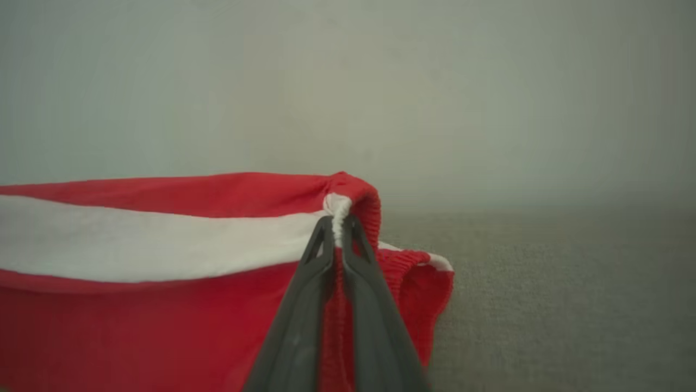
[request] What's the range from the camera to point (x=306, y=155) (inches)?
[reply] About 14.7 inches
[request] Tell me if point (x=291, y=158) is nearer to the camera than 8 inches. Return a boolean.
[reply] False
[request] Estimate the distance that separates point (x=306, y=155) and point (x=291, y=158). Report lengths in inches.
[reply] About 1.0 inches
